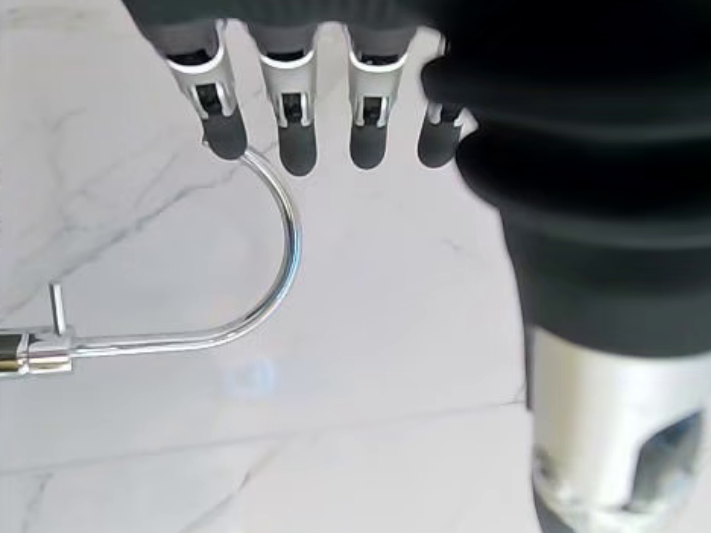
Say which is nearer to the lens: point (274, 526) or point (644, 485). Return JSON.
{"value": "point (644, 485)"}
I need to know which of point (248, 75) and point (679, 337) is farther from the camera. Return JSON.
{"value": "point (248, 75)"}
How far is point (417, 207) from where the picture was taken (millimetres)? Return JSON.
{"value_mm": 688}
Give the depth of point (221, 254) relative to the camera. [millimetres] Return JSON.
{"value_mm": 591}
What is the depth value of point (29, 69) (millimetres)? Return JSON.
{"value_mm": 532}
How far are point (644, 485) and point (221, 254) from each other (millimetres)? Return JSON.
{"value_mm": 566}
